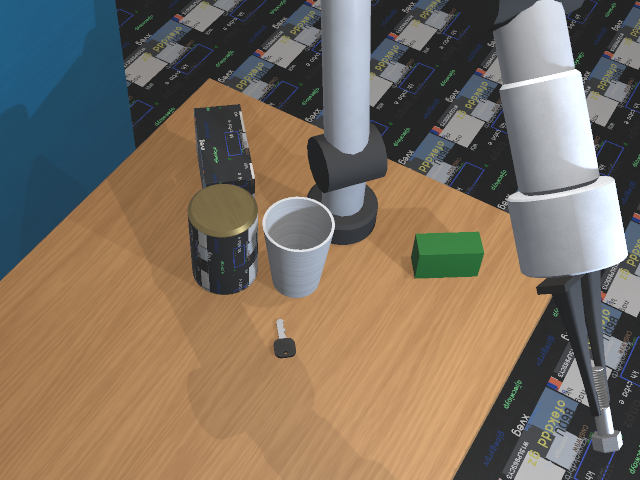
Roughly how far is the cup at (297,233) from the bolt at (604,424) in the actual scene, in mm?
468
Roughly how far is the can at (223,238) from the block at (447,255) in the actual scene, in mm?
255
Roughly how far is point (594,319) from point (415,54) in the actual scene, in mm?
1670
Roughly how far is point (482,277) from point (151,175) in the actual scene, in mm?
419
